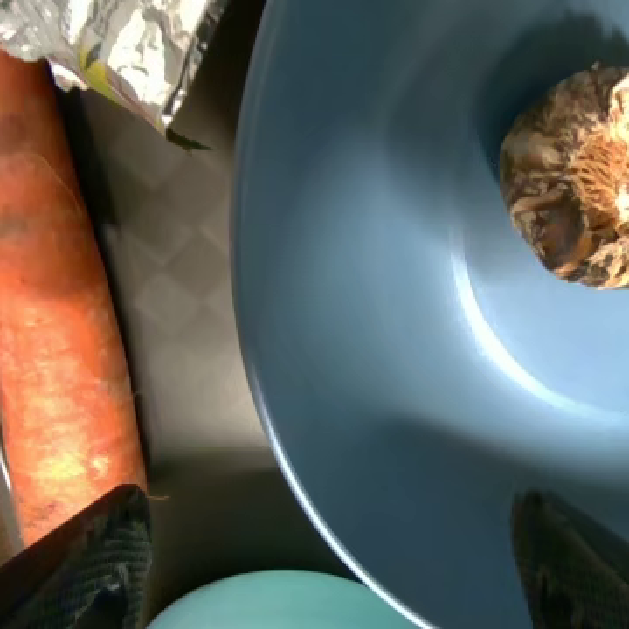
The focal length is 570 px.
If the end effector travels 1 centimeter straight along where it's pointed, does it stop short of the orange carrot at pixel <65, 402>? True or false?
True.
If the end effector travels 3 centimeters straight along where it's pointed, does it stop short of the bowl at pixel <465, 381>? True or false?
True.
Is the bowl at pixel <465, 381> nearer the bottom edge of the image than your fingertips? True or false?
False.
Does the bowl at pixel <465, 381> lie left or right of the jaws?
Right.
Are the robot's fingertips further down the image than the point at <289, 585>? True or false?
False.
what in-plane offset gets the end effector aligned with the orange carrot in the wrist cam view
5.7 centimeters to the left and 0.3 centimeters up.
